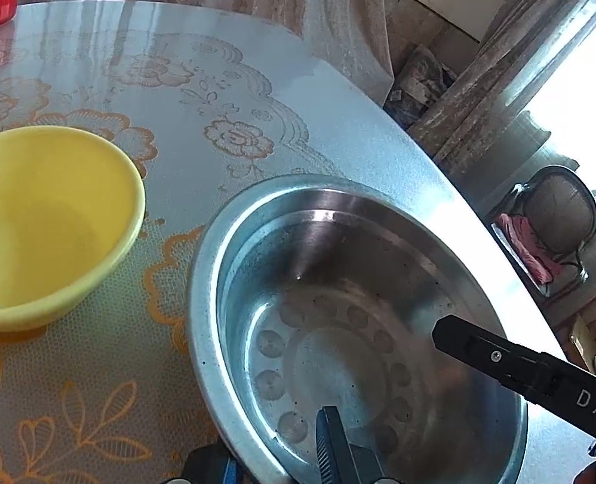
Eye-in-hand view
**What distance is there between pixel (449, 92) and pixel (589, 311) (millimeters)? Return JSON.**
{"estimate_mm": 1487}

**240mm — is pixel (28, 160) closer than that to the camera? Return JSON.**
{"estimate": true}

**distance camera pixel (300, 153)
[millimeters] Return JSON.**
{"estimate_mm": 312}

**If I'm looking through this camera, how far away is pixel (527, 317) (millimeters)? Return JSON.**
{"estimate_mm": 323}

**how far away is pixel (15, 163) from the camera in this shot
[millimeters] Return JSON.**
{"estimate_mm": 141}

